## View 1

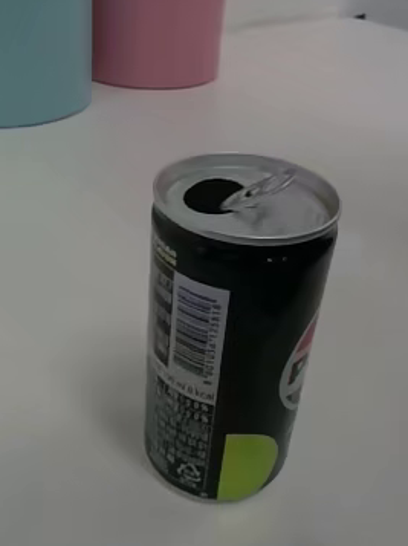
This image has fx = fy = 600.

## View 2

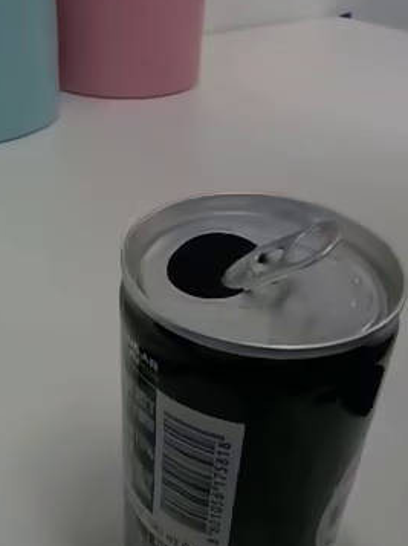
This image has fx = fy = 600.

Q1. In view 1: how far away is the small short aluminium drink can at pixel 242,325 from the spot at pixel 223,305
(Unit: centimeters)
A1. 0.8cm

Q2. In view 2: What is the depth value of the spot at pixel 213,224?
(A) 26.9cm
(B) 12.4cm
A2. (B)

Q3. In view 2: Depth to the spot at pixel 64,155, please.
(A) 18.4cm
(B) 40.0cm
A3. (B)

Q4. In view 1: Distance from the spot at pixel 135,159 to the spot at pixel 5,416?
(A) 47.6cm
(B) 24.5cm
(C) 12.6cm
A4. (B)

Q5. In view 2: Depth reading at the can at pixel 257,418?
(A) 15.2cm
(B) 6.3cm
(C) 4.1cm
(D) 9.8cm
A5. (D)

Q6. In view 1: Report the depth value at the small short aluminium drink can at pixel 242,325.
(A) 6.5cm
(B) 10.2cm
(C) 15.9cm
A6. (C)

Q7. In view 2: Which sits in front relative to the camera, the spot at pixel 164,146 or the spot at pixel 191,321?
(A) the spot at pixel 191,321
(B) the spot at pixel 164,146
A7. (A)

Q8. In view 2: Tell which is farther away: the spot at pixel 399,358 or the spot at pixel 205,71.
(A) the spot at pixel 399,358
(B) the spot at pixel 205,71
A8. (B)

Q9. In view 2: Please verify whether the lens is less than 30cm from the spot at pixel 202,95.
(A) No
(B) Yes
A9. (A)

